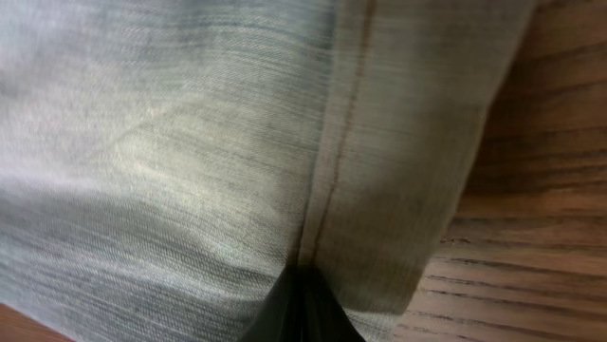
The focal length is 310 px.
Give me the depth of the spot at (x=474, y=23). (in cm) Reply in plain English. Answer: The estimated depth of the spot at (x=474, y=23) from the camera is 6.5cm.
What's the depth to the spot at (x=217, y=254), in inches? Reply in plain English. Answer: The camera sees the spot at (x=217, y=254) at a depth of 4.3in.
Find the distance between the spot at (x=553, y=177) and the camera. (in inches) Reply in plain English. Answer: The camera is separated from the spot at (x=553, y=177) by 2.8in.
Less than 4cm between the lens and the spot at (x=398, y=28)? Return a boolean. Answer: false
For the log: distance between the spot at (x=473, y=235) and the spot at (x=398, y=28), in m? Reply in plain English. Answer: The straight-line distance between the spot at (x=473, y=235) and the spot at (x=398, y=28) is 0.057m.
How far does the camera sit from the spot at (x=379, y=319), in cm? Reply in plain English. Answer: The spot at (x=379, y=319) sits 10.4cm from the camera.
